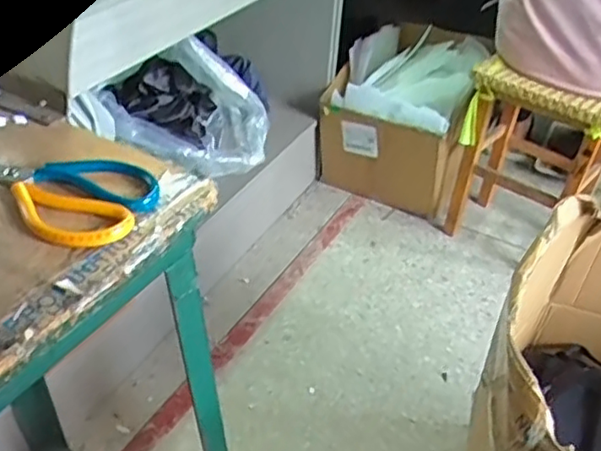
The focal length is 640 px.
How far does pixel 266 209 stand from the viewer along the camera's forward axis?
1.735 m

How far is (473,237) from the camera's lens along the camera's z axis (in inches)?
65.03

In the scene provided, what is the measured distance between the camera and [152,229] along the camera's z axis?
481 mm

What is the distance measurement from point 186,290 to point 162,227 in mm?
100

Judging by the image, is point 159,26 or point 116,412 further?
point 116,412

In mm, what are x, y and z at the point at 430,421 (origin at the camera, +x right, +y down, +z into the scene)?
(258, 389, 1273)

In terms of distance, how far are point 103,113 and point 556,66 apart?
87.3 centimetres

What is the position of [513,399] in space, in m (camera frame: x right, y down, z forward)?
(0.199, 0.162, 0.597)

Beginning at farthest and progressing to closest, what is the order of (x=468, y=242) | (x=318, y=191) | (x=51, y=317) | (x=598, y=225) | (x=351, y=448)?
(x=318, y=191) > (x=468, y=242) > (x=351, y=448) > (x=598, y=225) > (x=51, y=317)

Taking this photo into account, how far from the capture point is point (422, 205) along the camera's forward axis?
5.643 feet

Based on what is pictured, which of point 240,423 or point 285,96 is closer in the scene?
point 240,423

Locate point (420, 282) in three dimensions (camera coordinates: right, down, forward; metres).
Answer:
(0.291, 0.138, 1.546)

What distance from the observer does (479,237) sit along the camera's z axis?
1.650 metres

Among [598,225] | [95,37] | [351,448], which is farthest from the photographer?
[351,448]

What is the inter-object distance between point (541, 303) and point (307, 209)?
0.826m

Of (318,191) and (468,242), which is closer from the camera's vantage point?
(468,242)

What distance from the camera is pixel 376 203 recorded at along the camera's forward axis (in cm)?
178.8

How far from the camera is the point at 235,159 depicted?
1243 millimetres

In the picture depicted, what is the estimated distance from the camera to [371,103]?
1.590 m

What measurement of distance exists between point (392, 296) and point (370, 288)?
0.193ft

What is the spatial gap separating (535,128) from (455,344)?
0.812 m

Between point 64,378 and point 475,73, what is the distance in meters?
1.055

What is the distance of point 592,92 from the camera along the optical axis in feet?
4.004
